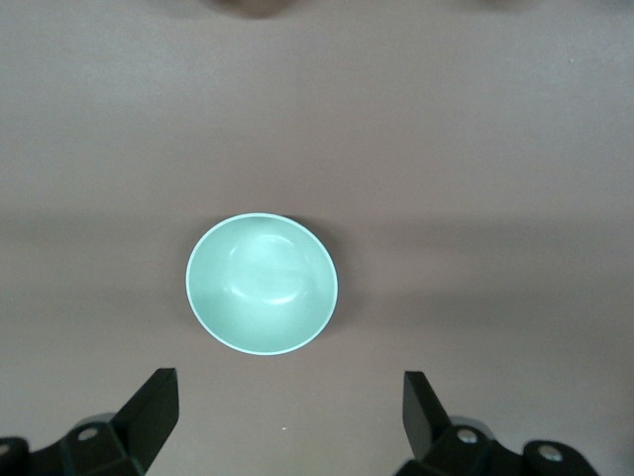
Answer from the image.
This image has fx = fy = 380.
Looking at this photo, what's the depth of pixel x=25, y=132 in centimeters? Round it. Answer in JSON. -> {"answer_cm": 36}
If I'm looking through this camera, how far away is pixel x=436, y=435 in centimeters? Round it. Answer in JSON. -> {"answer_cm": 11}
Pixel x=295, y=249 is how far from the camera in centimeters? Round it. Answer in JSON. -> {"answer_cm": 38}
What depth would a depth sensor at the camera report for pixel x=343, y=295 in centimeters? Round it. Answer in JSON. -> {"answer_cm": 40}
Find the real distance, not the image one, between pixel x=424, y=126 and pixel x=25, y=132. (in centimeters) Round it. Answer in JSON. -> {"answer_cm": 37}
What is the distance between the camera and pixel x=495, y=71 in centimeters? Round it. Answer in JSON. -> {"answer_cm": 34}
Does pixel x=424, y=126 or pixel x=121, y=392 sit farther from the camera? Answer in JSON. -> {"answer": "pixel x=121, y=392"}
